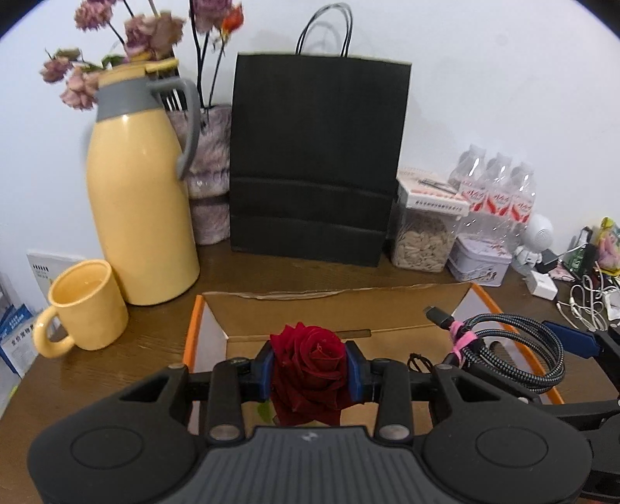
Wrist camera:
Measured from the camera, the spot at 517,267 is fifty-one centimetres away.
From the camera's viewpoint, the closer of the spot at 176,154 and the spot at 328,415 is the spot at 328,415.
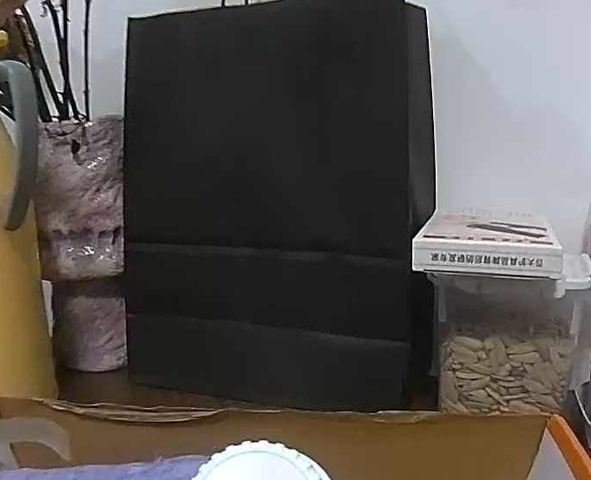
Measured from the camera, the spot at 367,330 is forty-eight centimetres away.
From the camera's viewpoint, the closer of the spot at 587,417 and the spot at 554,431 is the spot at 554,431.
